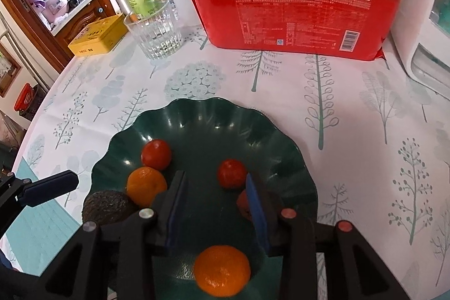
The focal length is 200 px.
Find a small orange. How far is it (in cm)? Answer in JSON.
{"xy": [221, 269], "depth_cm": 11.5}
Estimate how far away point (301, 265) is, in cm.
4.8
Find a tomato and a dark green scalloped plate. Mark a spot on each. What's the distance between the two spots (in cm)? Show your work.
Tomato: pixel (156, 154), depth ≈ 18.8 cm
Dark green scalloped plate: pixel (207, 132), depth ≈ 20.7 cm
Offset in the image plane ≈ 5.6 cm
Depth offset = 20.7 − 18.8 = 1.9 cm
Straight-line distance = √(offset in the image plane² + depth offset²) = √(5.6² + 1.9²) = 5.9 cm
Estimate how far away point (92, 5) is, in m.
1.017
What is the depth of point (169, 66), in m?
0.298
